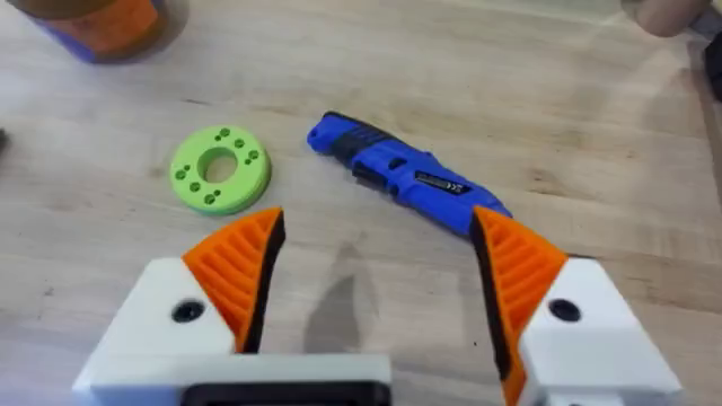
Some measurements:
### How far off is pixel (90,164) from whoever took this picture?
~339 millimetres

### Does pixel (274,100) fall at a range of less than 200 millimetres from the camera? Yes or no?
no

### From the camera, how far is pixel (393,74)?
~370 millimetres

